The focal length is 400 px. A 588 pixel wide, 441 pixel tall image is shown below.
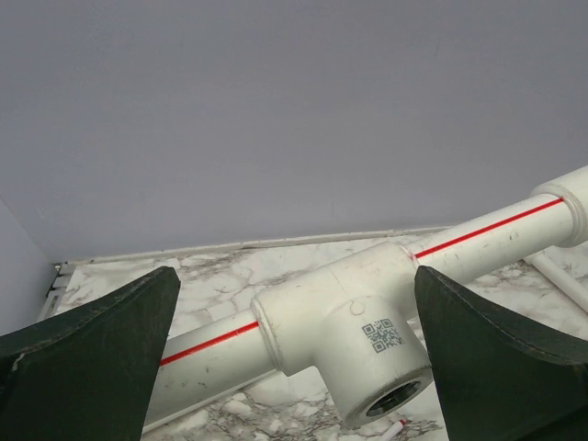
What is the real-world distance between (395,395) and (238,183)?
20.64 inches

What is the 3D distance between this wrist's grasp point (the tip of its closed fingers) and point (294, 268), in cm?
52.3

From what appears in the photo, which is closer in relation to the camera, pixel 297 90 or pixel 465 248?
pixel 465 248

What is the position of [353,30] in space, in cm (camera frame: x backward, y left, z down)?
(-47.9, -7.2, -23.0)

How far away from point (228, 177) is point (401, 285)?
0.51 metres

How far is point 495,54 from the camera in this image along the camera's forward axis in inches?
19.83

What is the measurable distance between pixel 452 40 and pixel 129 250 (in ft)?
2.01

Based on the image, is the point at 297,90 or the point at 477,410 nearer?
the point at 477,410

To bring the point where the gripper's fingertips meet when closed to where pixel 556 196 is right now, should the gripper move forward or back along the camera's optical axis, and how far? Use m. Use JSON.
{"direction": "forward", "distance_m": 0.030}

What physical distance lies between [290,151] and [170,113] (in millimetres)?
174

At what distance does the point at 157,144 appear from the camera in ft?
1.90

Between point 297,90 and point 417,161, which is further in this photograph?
point 417,161

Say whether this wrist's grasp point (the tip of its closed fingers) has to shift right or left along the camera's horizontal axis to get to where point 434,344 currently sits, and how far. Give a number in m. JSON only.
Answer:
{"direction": "right", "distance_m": 0.044}

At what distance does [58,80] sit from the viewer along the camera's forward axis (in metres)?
0.51

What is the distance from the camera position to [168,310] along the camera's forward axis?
14.2 centimetres

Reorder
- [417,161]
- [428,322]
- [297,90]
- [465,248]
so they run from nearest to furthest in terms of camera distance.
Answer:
[428,322]
[465,248]
[297,90]
[417,161]

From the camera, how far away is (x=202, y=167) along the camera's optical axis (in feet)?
2.00

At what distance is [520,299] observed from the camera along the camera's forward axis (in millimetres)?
585

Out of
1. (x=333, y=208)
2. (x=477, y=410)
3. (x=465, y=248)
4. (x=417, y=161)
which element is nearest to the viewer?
(x=477, y=410)

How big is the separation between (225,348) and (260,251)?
0.57 metres

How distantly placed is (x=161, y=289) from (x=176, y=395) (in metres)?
0.04

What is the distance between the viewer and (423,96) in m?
0.54

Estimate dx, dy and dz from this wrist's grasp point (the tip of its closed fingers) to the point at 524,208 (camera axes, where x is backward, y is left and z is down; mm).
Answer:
(-24, -103, -26)

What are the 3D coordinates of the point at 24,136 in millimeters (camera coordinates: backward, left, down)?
(-561, 369, -115)

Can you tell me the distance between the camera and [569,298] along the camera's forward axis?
576 mm

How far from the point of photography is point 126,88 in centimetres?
52.2

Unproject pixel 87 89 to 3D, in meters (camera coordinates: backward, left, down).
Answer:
(-0.520, 0.263, -0.167)
